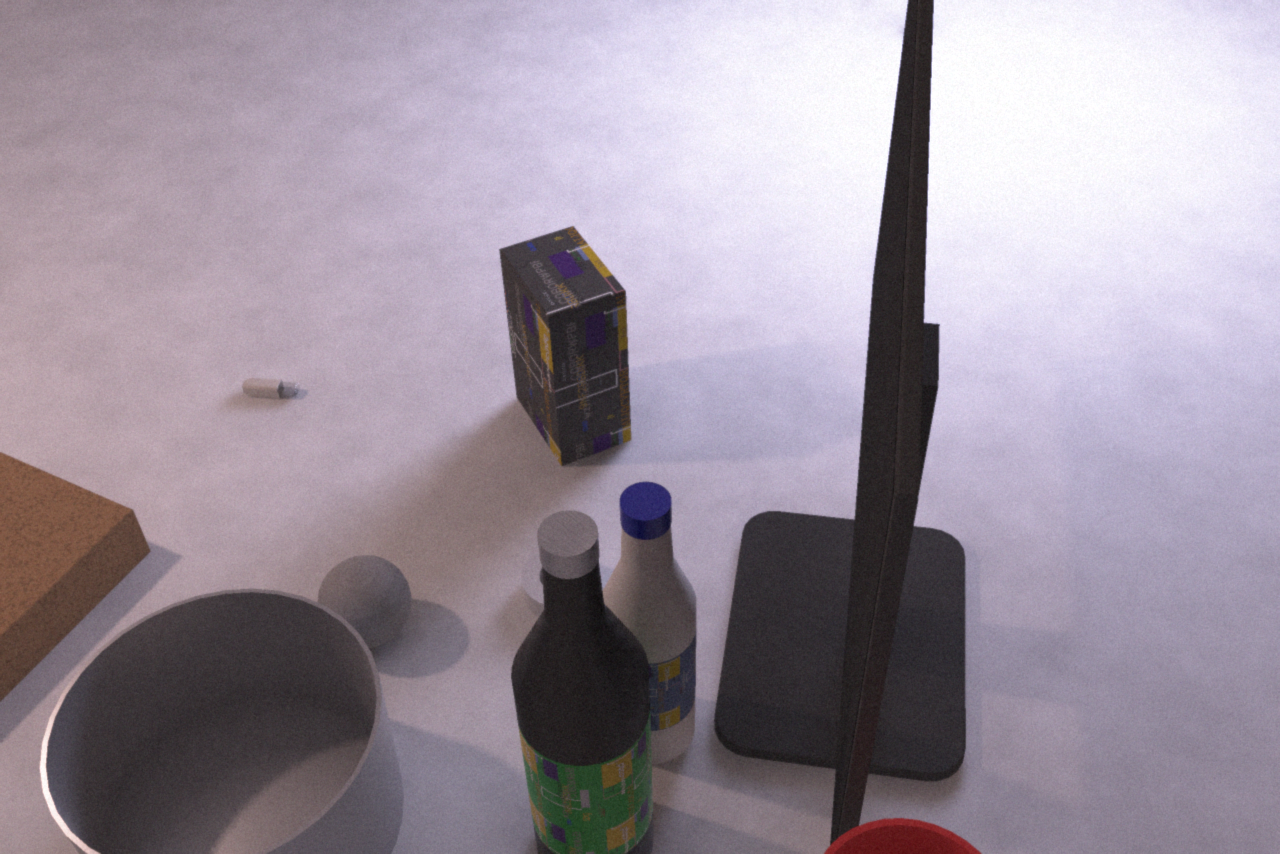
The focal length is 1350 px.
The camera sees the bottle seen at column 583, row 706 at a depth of 28.0 inches.
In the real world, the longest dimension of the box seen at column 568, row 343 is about 7.3 inches.
